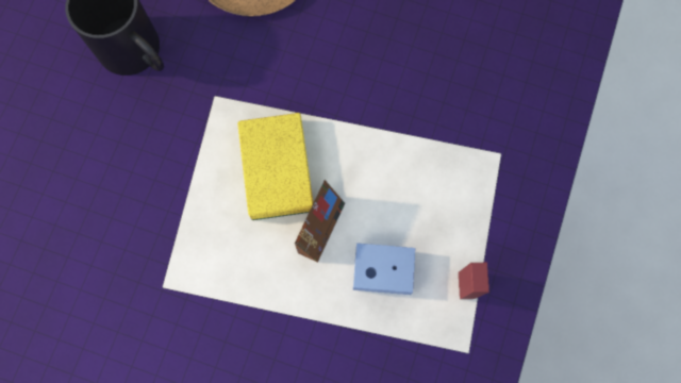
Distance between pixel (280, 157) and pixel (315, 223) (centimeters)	9.2
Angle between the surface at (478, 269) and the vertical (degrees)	90
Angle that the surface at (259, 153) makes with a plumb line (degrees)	90
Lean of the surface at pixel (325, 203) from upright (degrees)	20
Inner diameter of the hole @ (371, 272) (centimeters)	1.3
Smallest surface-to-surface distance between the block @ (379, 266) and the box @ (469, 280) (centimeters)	5.2
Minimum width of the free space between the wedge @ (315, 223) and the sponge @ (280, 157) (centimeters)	0.4
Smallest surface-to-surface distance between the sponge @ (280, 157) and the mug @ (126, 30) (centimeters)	10.5
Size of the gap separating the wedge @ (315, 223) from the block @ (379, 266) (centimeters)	3.2
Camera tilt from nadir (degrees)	14
